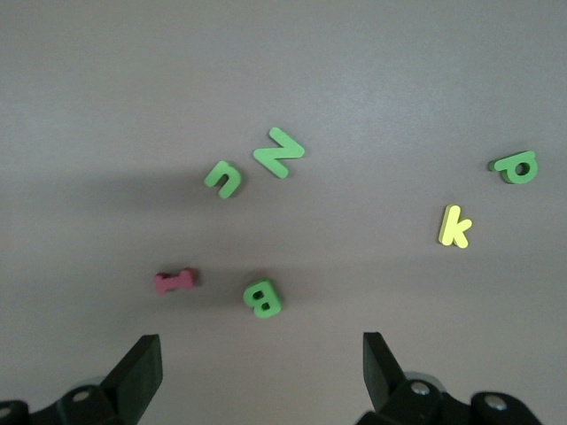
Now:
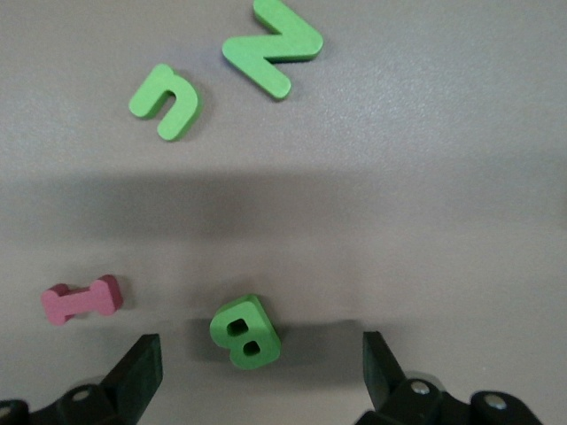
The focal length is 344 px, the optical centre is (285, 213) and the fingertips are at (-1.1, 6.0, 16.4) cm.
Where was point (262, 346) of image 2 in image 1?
[271, 305]
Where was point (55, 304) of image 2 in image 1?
[160, 283]
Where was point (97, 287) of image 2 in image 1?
[183, 274]
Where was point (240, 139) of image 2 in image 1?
[261, 197]
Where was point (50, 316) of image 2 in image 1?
[158, 289]
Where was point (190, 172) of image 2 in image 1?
[234, 214]
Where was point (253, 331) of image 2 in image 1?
[266, 297]
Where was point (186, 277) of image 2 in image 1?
[231, 268]
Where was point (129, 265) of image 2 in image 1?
[199, 262]
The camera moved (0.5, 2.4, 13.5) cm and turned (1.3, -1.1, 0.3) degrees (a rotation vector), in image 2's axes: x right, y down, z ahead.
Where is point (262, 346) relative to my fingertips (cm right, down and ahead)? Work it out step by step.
In image 1: (271, 305)
Lens distortion: small
Without the rotation = (271, 305) rotated by (-1.3, 1.1, -0.3) degrees = (278, 313)
Shift in y = 313 − 346 = -33 px
Pixels from centre = 313 − 213 = 100 px
Depth = (focal length × move down − pixels from centre × move ahead) ÷ shift = (344 × 2.4 − 100 × 13.5) ÷ (-33) = (825.6 − 1350) ÷ (-33) = -524.4 ÷ (-33) = 15.9 cm
Right of the camera = (x − centre x) × depth ÷ focal length = (262 − 285) × 15.9 ÷ 344 = -1.1 cm
Down from the camera = (y − centre y) × depth ÷ focal length = (346 − 213) × 15.9 ÷ 344 = 6.1 cm
Offset = (right, down, depth) − fingertips = (-1.1, 6.1, 15.9) − (-1.1, 6.0, 16.4) = (0.0, 0.1, -0.5) cm
Would closing now pinch that exact spot? yes
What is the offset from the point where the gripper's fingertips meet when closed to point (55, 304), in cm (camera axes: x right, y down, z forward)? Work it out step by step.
In image 1: (160, 283)
Lens distortion: small
Without the rotation = (160, 283) rotated by (-1.3, 1.1, -0.3) degrees = (167, 291)
Shift in x = 167 − 55 = 112 px
Pixels from centre = 167 − 285 = -118 px
Depth = (focal length × move right − pixels from centre × move ahead) ÷ shift = (344 × 0.5 − (-118) × 13.5) ÷ 112 = (172 − (-1593)) ÷ 112 = 1765 ÷ 112 = 15.8 cm
Right of the camera = (x − centre x) × depth ÷ focal length = (55 − 285) × 15.8 ÷ 344 = -10.6 cm
Down from the camera = (y − centre y) × depth ÷ focal length = (304 − 213) × 15.8 ÷ 344 = 4.2 cm
Offset = (right, down, depth) − fingertips = (-10.6, 4.2, 15.8) − (-1.1, 6.0, 16.4) = (-9.5, -1.8, -0.6) cm
Would closing now pinch that exact spot? no
